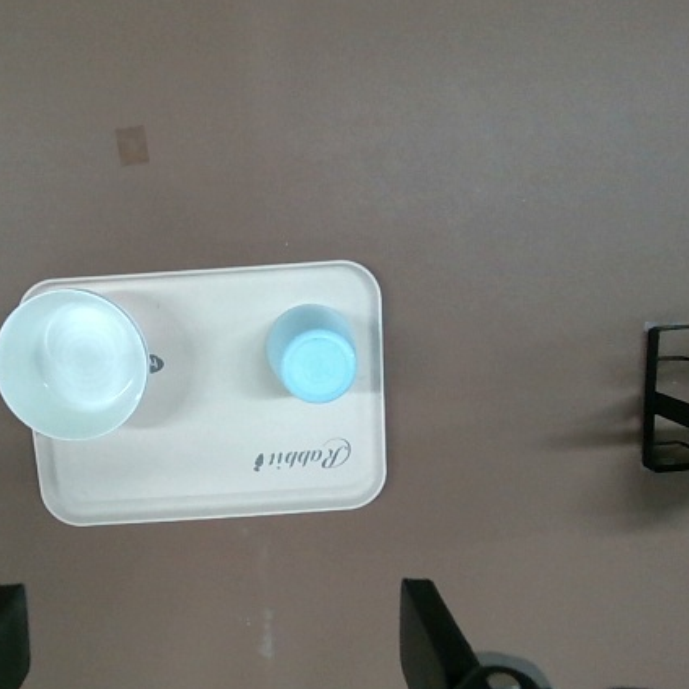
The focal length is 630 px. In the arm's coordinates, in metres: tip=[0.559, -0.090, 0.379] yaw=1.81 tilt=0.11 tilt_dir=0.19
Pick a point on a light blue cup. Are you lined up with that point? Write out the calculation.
Light blue cup: pixel (311, 351)
Where the gripper would land: (247, 339)
Offset right in the picture ~ 0.048 m
Offset up in the picture ~ 0.005 m
Picture right, in the arm's axes = (cos(yaw), sin(yaw)) = (cos(1.81), sin(1.81)) = (-0.237, 0.972)
Picture up, in the arm's axes = (-sin(yaw), cos(yaw)) = (-0.972, -0.237)
Move = offset right * picture right + offset up * picture up = 0.048 * (-0.237, 0.972) + 0.005 * (-0.972, -0.237) = (-0.016, 0.045) m
Target = tip + move = (0.559, -0.090) + (-0.016, 0.045) = (0.543, -0.045) m
Distance to move = sqrt((-0.016)**2 + 0.045**2) = 0.048 m
Lined up (within 0.02 m)? 0.048 >= 0.02, so no
